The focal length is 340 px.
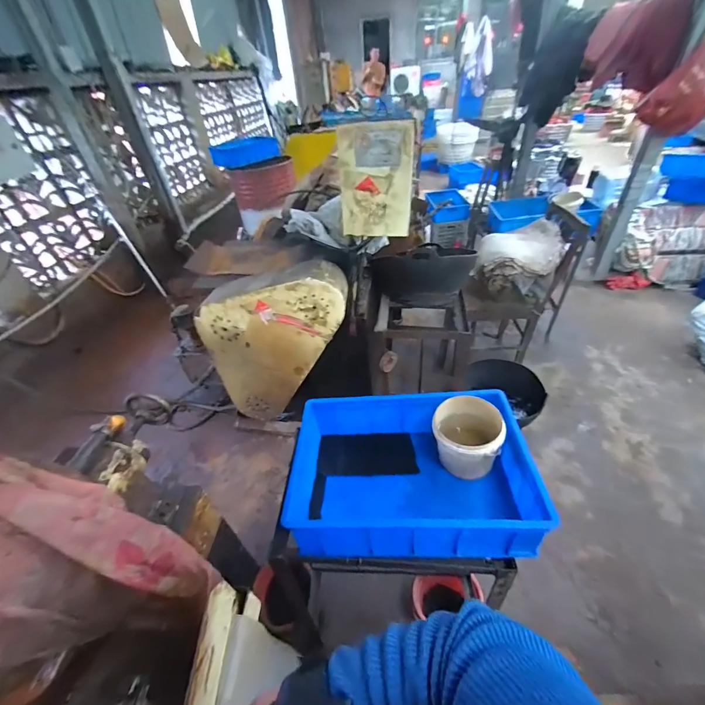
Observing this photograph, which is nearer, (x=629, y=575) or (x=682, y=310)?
(x=629, y=575)

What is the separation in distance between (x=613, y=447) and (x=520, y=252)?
1.035 metres

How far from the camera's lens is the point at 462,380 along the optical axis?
1.695 metres

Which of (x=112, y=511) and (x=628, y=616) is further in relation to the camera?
(x=628, y=616)

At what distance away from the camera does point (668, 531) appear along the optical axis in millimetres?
1375

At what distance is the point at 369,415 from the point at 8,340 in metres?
2.291

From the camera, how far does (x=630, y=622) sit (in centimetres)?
112.2

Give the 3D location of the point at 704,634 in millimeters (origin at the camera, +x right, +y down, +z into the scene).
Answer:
(1078, 864, 1031)

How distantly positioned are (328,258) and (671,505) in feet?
5.623

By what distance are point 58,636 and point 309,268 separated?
103.1 centimetres

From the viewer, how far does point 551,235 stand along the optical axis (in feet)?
5.290

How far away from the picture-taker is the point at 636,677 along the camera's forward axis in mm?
1028

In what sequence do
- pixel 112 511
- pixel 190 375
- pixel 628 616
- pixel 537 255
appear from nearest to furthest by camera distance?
pixel 112 511, pixel 628 616, pixel 537 255, pixel 190 375

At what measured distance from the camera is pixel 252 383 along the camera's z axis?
1517 millimetres

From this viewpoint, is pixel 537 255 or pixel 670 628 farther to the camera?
pixel 537 255

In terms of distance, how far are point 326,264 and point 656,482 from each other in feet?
5.484

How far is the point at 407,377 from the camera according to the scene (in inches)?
79.49

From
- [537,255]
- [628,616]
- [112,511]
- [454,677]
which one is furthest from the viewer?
[537,255]

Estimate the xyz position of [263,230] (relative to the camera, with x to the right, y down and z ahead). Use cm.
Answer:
(-46.9, -64.3, 177.8)

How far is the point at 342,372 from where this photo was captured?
4.958 feet

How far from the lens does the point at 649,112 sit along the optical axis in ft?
6.346

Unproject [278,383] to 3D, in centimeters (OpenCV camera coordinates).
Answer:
(-33.2, 13.8, 150.9)

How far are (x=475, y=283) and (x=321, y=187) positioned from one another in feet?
2.928
